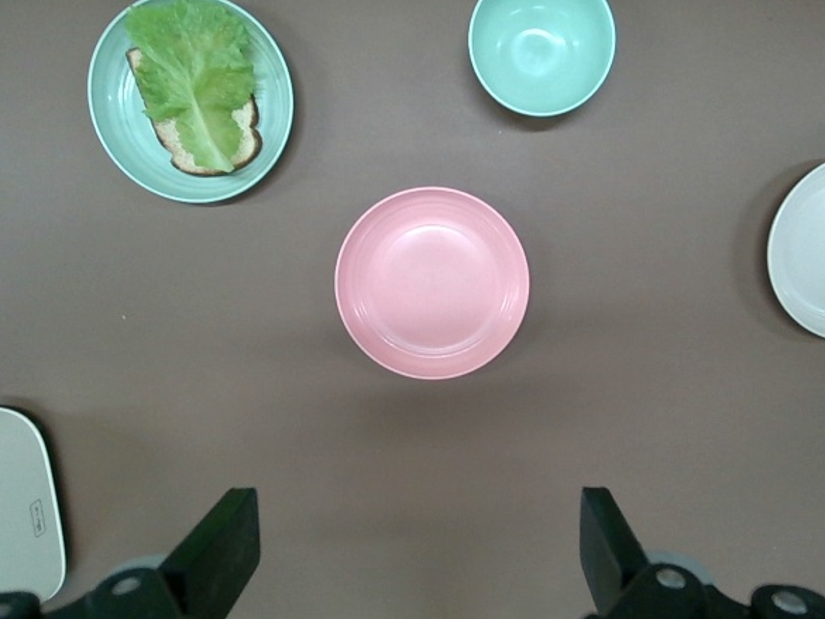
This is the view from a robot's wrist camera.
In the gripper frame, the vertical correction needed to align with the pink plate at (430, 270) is 5.1 centimetres up.
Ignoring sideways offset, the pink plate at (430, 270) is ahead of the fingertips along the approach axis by 41.8 centimetres.
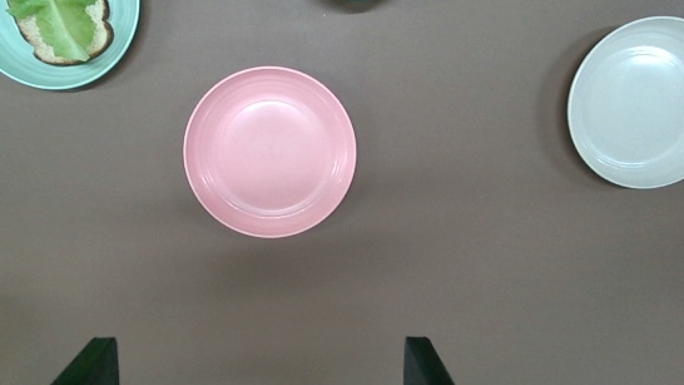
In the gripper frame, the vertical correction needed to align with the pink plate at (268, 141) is 5.4 centimetres up.
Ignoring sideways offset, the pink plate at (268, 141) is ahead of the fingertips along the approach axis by 41.8 centimetres.
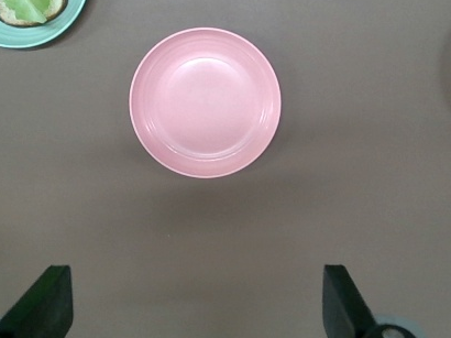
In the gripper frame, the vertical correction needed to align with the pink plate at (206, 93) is 5.4 centimetres up.
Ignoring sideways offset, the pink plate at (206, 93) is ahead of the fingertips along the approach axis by 41.8 centimetres.
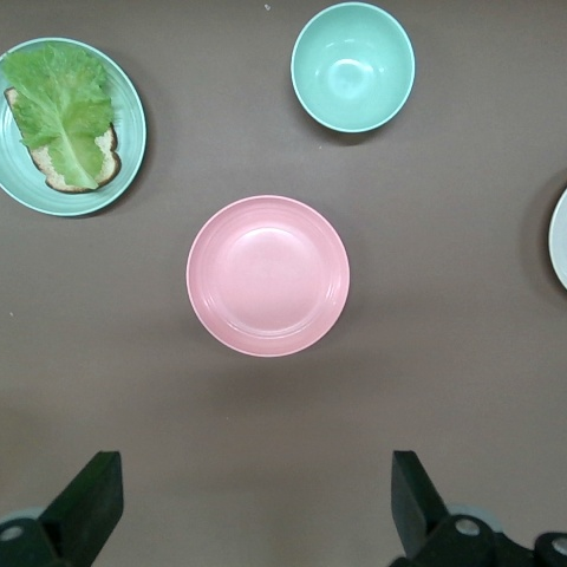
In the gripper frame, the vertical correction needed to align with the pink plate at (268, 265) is 5.5 centimetres up.
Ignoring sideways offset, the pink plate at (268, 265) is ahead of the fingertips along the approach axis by 41.7 centimetres.
